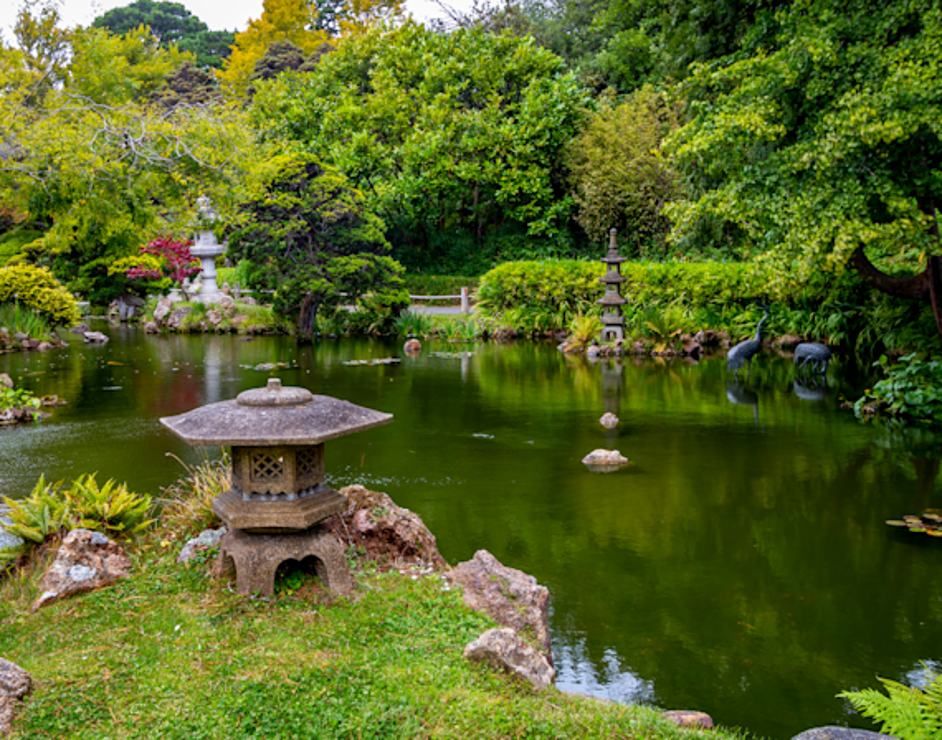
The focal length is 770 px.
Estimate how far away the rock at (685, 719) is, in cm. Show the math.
Opposite edges: (664, 715), (712, 720)
Actual size ≈ 21.3 cm
Apparent size = √((712 − 664)² + (720 − 715)²) = 48 px
Distance = focal length × actual size / apparent size = 770 × 21.3 / 48 = 341.7 cm
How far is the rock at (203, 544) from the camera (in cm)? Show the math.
Opposite edges: (177, 556), (226, 532)
Actual size ≈ 33.6 cm
Apparent size = √((226 − 177)² + (556 − 532)²) = 55 px
Distance = focal length × actual size / apparent size = 770 × 33.6 / 55 = 470.4 cm
